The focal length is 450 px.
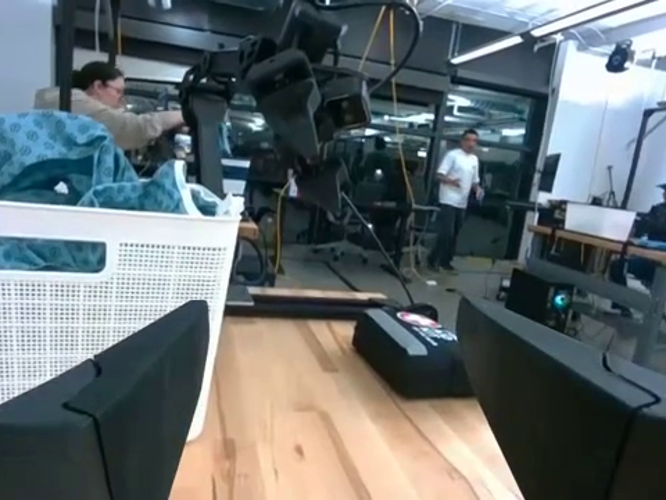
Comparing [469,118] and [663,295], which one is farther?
[469,118]

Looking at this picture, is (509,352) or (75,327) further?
(75,327)

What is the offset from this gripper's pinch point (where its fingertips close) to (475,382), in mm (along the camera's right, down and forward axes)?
(28, 11, -8)

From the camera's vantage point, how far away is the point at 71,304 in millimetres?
346

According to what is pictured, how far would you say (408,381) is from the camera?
559 mm

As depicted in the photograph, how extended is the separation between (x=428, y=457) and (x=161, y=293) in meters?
0.304

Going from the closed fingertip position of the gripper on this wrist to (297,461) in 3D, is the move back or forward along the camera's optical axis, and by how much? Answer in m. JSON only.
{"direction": "forward", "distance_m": 0.309}

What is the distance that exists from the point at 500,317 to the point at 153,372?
6.7 centimetres

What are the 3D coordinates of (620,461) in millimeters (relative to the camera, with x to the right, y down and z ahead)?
(39, 29, 64)

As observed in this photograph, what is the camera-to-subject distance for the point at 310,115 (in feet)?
1.401

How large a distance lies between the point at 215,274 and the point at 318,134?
204 millimetres

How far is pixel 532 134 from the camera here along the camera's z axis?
18.430 ft

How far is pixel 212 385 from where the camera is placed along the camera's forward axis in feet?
1.740

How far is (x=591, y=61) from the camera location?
5.226 metres

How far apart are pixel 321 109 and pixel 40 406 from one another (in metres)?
0.466

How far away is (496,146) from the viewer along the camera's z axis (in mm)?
5570

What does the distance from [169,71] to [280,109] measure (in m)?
4.943

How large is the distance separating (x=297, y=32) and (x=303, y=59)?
8.1 cm

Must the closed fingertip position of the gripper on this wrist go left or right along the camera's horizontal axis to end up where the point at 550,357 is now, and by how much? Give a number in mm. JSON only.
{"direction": "right", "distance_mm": 33}

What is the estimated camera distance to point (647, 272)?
10.337 feet

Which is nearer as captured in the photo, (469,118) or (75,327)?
(75,327)

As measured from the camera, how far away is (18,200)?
0.363 metres

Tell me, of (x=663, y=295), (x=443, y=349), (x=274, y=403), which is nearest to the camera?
(x=274, y=403)

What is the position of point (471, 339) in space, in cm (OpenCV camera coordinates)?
(3.1, 2.0, 10.3)

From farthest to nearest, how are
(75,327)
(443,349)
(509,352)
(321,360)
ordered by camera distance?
(321,360) → (443,349) → (75,327) → (509,352)

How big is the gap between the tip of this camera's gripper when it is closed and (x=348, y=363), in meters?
0.564

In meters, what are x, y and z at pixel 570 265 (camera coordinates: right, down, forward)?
(1.837, 0.122, 3.619)
